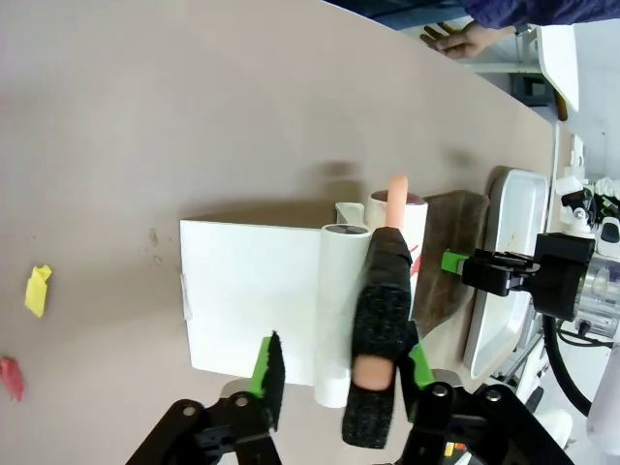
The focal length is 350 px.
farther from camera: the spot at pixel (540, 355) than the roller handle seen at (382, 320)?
Yes
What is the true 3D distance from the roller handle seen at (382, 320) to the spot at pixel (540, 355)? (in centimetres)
~234.0 centimetres
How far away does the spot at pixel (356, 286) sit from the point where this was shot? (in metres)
~0.177 metres
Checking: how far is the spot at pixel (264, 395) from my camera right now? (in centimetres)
~10.4 centimetres
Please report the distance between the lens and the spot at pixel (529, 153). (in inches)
~22.9 inches
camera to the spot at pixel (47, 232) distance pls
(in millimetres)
~152 millimetres
